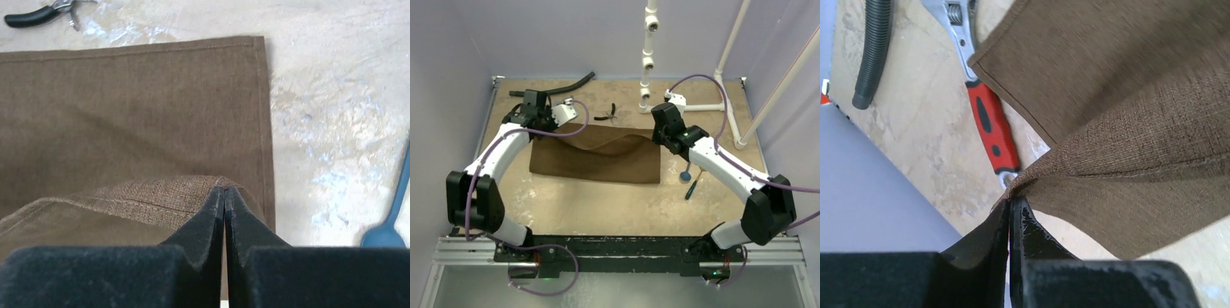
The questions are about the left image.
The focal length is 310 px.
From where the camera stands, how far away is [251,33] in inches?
11.47

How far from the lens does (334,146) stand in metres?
0.279

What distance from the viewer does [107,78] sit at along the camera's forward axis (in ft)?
1.062

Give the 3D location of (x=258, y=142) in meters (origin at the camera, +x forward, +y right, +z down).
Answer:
(0.293, 0.052, -0.011)

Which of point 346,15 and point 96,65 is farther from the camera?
point 96,65

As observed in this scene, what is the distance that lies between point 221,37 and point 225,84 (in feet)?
0.150

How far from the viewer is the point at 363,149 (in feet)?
0.896

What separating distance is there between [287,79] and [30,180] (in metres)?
0.290

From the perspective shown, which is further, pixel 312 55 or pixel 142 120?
pixel 142 120

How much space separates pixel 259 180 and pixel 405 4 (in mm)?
205

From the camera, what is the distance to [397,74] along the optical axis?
26.5 cm

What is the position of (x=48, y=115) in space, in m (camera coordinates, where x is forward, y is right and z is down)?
(0.339, -0.166, -0.040)

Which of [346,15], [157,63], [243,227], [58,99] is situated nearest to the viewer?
[243,227]

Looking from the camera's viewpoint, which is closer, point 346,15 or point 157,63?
point 346,15

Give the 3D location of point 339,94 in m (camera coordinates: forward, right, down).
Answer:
(0.276, 0.124, -0.055)

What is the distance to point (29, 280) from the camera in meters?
0.033

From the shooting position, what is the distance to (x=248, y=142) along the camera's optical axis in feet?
0.966

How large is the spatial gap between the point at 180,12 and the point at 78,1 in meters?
0.109

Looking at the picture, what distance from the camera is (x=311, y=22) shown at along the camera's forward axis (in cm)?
27.9

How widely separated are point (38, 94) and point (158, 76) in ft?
0.443

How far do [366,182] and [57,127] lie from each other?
0.316 m

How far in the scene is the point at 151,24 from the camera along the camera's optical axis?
0.312 metres

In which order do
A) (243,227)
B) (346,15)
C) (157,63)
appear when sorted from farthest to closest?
(157,63) > (346,15) > (243,227)
